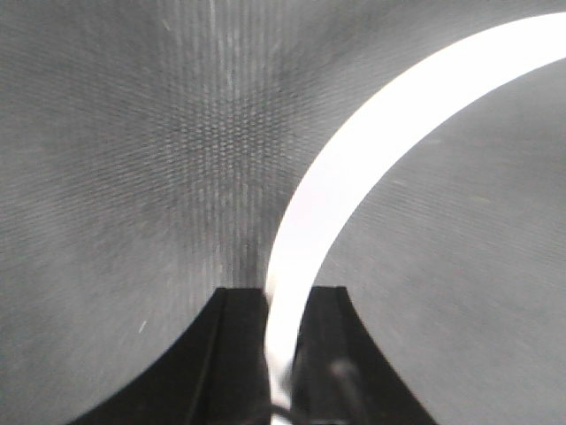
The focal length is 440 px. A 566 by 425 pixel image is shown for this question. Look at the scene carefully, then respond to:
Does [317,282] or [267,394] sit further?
[317,282]

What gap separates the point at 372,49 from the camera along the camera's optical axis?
0.443ft

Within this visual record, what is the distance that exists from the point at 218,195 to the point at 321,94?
0.048 meters

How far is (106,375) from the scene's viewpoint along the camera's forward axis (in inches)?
6.59

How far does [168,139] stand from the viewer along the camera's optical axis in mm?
143

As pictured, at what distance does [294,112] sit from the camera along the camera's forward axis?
0.461 ft

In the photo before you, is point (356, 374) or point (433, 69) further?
point (433, 69)

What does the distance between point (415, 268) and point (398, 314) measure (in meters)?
0.020

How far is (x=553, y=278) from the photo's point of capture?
16.5cm

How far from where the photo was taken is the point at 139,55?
134 mm

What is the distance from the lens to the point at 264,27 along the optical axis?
13.3cm

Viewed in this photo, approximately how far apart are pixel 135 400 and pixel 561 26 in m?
0.113

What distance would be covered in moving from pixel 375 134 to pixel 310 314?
4.2cm

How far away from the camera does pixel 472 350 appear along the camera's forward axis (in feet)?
0.565

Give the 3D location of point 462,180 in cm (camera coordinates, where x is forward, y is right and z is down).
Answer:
(15.2, 6.6, -0.4)

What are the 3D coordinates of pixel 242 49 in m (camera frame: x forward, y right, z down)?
(0.135, -0.009, -0.044)

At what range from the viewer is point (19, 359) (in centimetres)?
16.5

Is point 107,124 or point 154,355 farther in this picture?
point 154,355

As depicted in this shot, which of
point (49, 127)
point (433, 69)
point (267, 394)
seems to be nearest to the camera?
point (267, 394)

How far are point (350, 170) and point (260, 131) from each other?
0.054 metres

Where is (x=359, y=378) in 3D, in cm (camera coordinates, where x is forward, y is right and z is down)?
(7.7, 1.5, 3.3)

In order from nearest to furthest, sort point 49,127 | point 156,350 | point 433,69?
point 433,69 < point 49,127 < point 156,350

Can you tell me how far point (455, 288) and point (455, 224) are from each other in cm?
2.6
